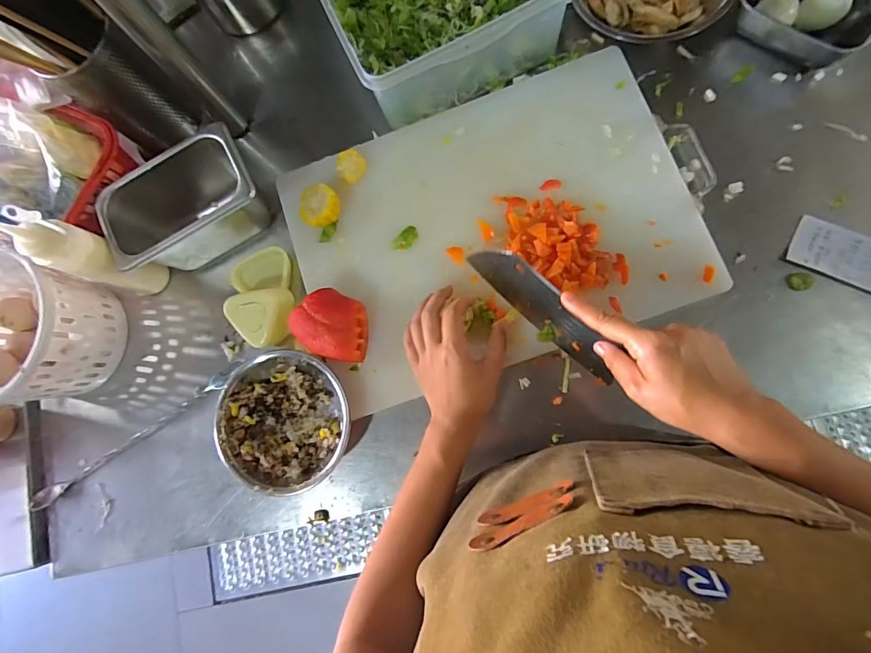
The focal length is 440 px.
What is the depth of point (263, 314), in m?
0.488
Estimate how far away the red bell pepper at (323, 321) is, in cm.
48.6
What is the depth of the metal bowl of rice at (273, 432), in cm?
49.4
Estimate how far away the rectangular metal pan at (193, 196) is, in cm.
51.0
